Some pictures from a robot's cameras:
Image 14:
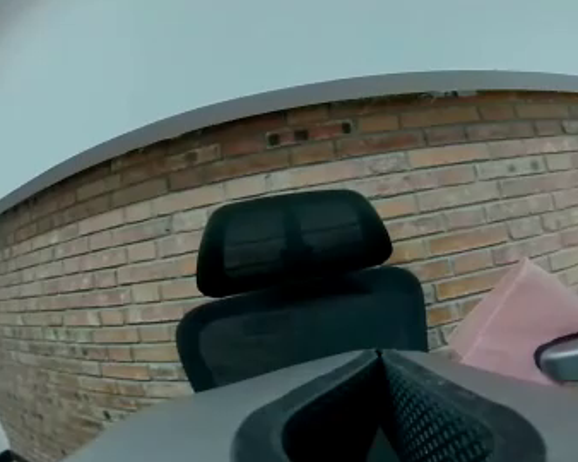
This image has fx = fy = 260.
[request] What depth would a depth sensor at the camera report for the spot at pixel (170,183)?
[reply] 81 centimeters
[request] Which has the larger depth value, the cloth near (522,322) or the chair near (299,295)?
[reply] the chair
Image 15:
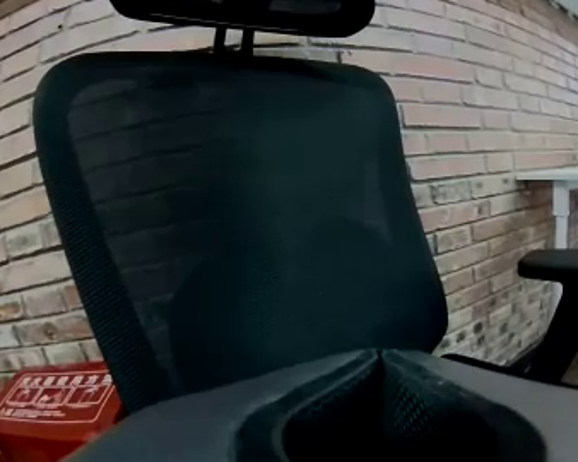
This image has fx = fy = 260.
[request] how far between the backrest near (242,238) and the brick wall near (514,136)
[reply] 81 centimeters
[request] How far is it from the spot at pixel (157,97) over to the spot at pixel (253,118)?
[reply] 13 centimeters
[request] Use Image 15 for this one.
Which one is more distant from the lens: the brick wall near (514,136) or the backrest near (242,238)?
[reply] the brick wall
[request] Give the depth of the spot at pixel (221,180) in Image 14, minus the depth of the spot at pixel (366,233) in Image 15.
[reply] 39 centimeters
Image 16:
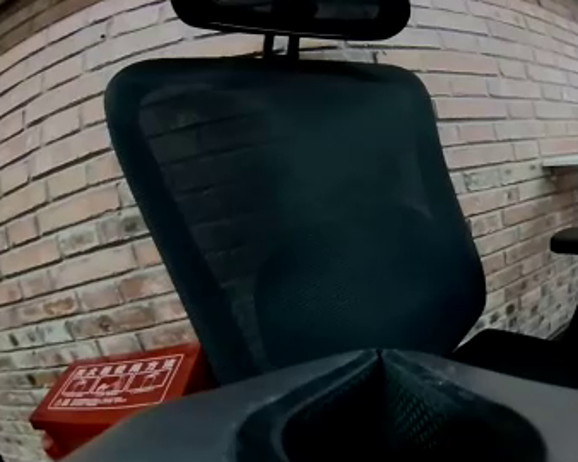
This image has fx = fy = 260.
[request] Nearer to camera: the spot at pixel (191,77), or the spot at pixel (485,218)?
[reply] the spot at pixel (191,77)
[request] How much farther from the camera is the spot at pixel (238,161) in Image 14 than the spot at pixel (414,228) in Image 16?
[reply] 37 centimeters
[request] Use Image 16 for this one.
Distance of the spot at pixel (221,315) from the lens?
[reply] 29 centimeters
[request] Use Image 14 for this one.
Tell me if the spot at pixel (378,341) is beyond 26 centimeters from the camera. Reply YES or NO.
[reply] YES
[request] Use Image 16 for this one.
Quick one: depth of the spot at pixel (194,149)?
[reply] 34 centimeters
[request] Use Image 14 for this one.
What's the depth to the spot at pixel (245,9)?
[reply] 61 centimeters
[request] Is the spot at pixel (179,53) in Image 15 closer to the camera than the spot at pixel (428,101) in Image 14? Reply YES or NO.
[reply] YES
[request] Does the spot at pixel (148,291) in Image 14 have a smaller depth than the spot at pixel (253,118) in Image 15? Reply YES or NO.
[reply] NO
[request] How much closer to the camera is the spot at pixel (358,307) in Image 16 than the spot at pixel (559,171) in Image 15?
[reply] 12 centimeters
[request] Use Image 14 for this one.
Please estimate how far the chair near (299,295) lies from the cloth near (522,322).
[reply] 49 centimeters
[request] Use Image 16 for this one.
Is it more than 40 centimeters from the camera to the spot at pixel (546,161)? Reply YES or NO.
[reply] YES
